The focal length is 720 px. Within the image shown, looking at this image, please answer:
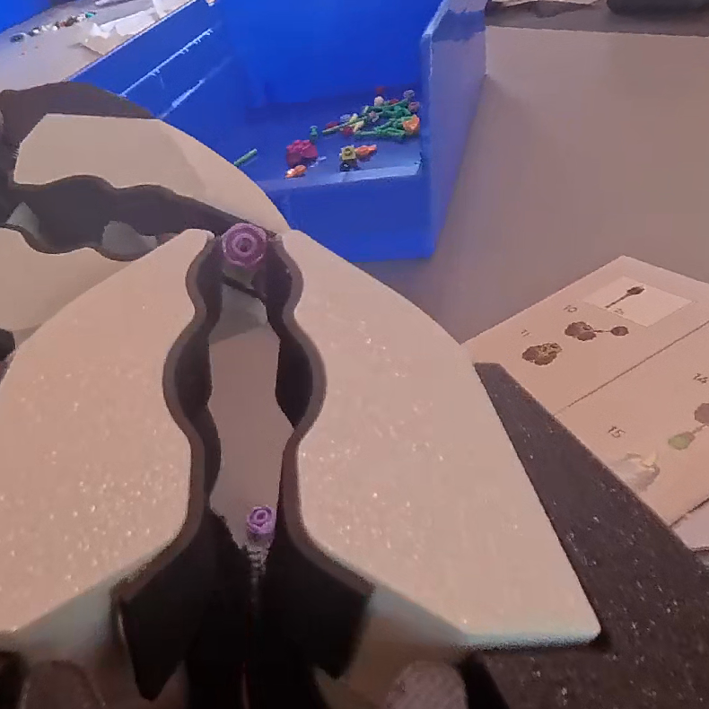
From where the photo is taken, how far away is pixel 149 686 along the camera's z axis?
0.08 m

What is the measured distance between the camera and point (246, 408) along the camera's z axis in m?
0.28

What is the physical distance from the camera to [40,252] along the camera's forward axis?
157mm

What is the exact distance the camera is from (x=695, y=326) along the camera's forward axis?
26.6cm

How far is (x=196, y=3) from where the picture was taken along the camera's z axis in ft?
1.66

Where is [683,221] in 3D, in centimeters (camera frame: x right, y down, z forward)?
(13.5, -5.9, 32.5)

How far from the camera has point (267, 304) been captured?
0.429 ft

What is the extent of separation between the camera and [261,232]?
12.8cm

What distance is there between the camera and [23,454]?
0.08 m

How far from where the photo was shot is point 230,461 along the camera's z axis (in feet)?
0.85
